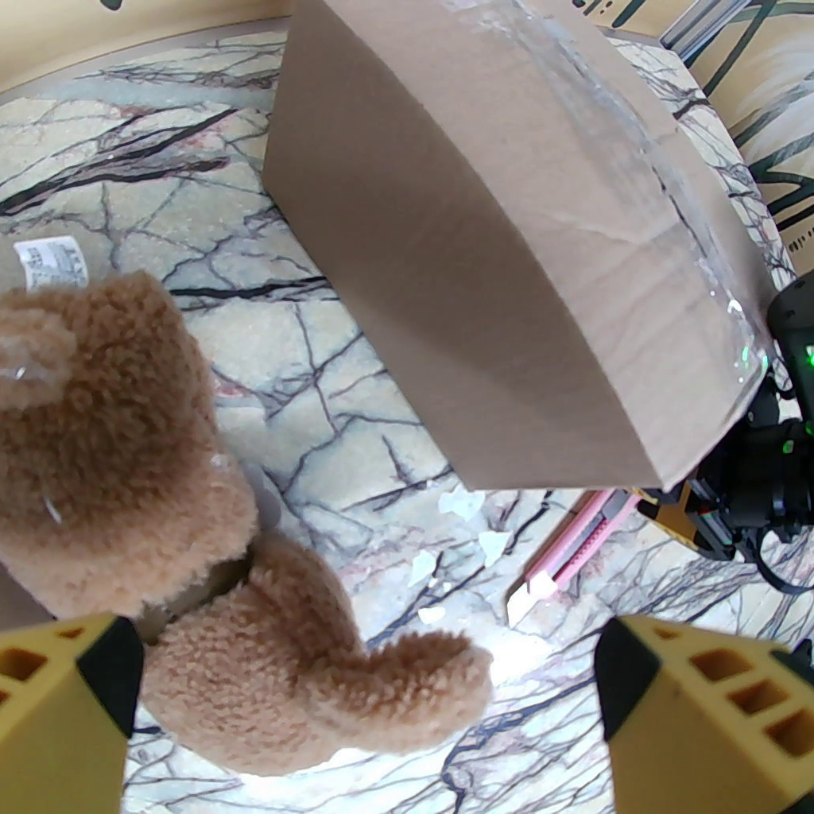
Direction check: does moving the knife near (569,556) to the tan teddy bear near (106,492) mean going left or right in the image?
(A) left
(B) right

(A)

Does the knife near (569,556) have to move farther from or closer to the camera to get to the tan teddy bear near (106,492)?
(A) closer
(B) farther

(A)

